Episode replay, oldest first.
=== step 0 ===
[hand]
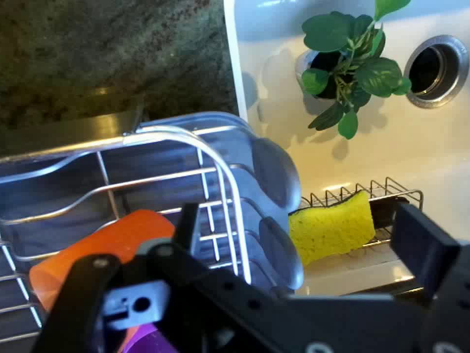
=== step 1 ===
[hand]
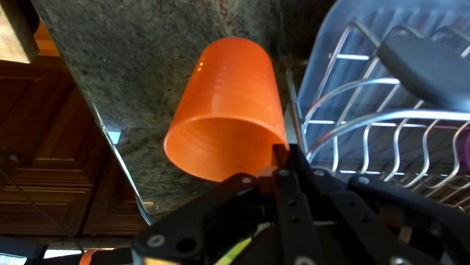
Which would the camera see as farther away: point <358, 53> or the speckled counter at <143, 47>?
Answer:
speckled counter at <143, 47>
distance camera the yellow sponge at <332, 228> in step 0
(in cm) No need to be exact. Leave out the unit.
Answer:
44
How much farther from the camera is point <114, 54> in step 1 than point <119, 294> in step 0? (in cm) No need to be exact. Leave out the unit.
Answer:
15
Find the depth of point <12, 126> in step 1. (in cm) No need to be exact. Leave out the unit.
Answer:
102
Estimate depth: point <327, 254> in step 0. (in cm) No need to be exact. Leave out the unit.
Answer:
45
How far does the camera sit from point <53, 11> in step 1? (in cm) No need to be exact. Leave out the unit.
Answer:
22
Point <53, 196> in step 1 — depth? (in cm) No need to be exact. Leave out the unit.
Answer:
88
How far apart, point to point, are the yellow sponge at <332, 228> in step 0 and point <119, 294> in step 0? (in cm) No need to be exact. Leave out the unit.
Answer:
37
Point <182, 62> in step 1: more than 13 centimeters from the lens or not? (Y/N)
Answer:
Y
